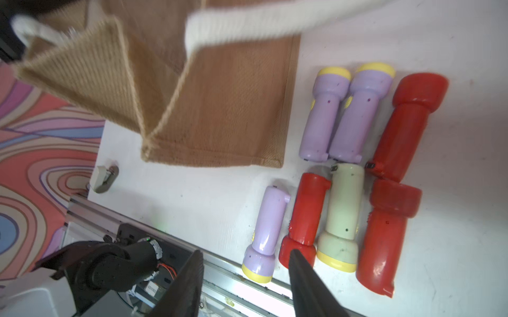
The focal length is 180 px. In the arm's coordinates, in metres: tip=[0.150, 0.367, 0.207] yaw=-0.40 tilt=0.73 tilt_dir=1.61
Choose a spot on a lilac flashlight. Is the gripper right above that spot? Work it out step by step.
Lilac flashlight: pixel (258, 265)
Spot straight below the gripper: (290, 218)
Error right in the picture ≈ -0.043 m
Error up in the picture ≈ -0.060 m
Picture right, in the arm's axes = (cos(yaw), sin(yaw)) = (cos(-0.40), sin(-0.40)) = (0.921, -0.389)
Picture up, in the arm's axes = (-sin(yaw), cos(yaw)) = (0.389, 0.921)
Move = error right * picture right + error up * picture up = -0.043 * (0.921, -0.389) + (-0.060) * (0.389, 0.921) = (-0.063, -0.039) m
Goal = tip + move = (0.150, 0.367) + (-0.063, -0.039) = (0.087, 0.328) m
Distance to move = sqrt((-0.063)^2 + (-0.039)^2) = 0.074 m
Lined up (within 0.02 m)? 0.074 >= 0.02, so no
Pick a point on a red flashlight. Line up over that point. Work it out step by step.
Red flashlight: pixel (395, 198)
Spot straight below the gripper: (290, 218)
Error right in the picture ≈ 0.121 m
Error up in the picture ≈ 0.028 m
Picture right, in the arm's axes = (cos(yaw), sin(yaw)) = (cos(-0.40), sin(-0.40)) = (0.921, -0.389)
Picture up, in the arm's axes = (-sin(yaw), cos(yaw)) = (0.389, 0.921)
Move = error right * picture right + error up * picture up = 0.121 * (0.921, -0.389) + 0.028 * (0.389, 0.921) = (0.122, -0.021) m
Goal = tip + move = (0.150, 0.367) + (0.122, -0.021) = (0.272, 0.346) m
Distance to move = sqrt(0.122^2 + (-0.021)^2) = 0.124 m
Lined up to begin with (within 0.02 m)? 0.124 >= 0.02, so no
